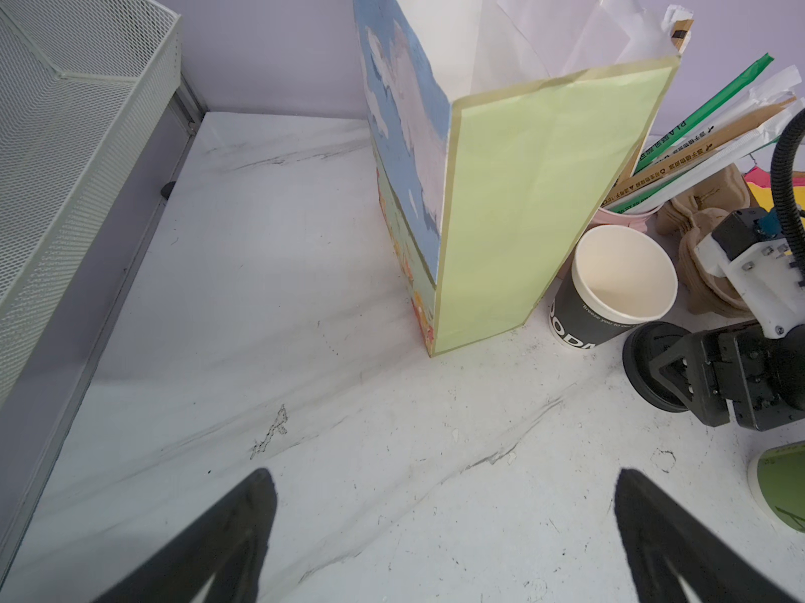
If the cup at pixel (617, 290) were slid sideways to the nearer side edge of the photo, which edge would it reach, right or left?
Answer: right
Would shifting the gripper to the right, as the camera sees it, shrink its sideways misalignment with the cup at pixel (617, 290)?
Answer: yes
